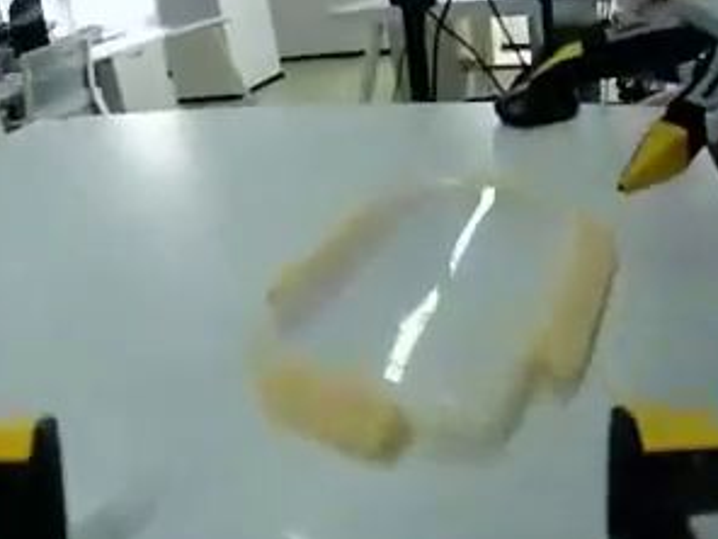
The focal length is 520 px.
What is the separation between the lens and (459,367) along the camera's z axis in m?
0.231

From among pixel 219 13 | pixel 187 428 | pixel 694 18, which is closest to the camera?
pixel 187 428

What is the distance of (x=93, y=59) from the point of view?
7.801 ft

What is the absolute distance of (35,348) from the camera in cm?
27.6

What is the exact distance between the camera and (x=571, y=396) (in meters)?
0.203

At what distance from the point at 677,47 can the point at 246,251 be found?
33.6 cm

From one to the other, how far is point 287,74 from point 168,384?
4.744 meters

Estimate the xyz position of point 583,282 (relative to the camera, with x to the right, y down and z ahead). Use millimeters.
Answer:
(116, 10, 248)

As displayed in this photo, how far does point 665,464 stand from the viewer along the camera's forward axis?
0.255 feet

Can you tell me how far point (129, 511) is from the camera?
0.588 ft

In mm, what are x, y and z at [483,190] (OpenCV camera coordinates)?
(94, -57, 372)

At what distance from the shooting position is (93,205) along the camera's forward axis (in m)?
0.466

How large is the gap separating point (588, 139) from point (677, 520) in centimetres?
42.6

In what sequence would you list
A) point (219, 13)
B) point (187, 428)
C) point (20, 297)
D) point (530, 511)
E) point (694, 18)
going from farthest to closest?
point (219, 13) > point (20, 297) > point (694, 18) > point (187, 428) > point (530, 511)

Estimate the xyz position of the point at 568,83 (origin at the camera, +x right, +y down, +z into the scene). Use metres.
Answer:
(0.155, -0.129, 0.331)

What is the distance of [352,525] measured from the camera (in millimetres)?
170

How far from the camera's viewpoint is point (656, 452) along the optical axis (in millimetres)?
83

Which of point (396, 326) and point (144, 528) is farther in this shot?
point (396, 326)

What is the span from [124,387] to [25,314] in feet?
0.445

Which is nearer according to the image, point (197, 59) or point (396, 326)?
point (396, 326)

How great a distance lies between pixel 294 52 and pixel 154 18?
4.840 feet

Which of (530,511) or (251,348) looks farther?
(251,348)

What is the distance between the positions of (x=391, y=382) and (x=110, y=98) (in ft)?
9.868
